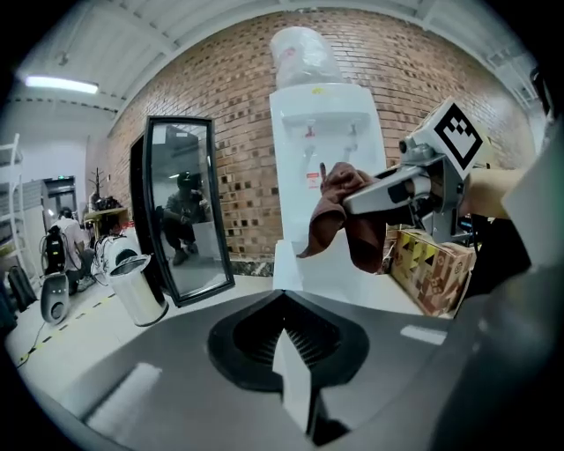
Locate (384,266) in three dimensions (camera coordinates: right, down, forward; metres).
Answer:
(0.663, 0.267, 0.699)

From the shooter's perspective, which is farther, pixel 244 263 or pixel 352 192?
pixel 244 263

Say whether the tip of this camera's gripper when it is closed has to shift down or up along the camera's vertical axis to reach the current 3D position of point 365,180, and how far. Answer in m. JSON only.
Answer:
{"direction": "up", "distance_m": 0.112}

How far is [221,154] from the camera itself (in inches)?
30.77

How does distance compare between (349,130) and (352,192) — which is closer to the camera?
(352,192)

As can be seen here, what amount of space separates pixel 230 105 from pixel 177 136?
43.7 centimetres

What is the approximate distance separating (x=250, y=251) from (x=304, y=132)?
76.5cm

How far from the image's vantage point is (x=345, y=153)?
321mm

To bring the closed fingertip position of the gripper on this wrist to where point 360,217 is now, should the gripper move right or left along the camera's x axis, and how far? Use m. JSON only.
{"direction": "right", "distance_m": 0.093}

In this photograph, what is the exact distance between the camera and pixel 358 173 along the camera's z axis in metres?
0.152

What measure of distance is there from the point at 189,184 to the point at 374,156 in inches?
31.25

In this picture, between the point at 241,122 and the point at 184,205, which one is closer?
the point at 184,205

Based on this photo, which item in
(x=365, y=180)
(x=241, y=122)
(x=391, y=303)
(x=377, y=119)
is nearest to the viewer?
(x=365, y=180)

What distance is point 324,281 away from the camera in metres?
0.431

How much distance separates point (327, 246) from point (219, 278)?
793 millimetres

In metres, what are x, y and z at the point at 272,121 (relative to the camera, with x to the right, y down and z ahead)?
(-0.021, -0.282, 0.307)

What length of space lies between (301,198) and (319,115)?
234 millimetres

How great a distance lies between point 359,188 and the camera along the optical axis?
0.151m

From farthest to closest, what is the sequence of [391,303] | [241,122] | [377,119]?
[241,122]
[391,303]
[377,119]

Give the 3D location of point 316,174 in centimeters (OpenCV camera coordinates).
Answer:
(10.0, -13.8, 34.7)

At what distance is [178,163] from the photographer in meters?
0.549

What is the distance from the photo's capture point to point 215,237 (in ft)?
2.355

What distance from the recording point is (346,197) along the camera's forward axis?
154mm

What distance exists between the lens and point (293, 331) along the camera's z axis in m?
0.092

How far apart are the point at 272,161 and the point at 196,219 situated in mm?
537

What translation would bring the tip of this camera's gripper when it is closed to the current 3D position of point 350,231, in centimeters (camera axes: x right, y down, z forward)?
(8.4, -4.5, 5.3)

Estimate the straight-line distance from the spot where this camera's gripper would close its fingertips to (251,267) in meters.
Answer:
0.848
